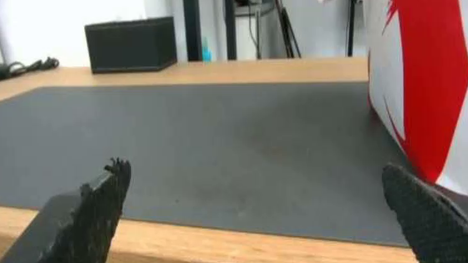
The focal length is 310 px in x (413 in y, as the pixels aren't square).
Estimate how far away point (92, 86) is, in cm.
68.7
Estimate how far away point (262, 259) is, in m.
0.23
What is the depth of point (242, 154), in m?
0.35
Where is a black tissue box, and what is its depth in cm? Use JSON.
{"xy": [139, 45], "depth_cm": 77.3}
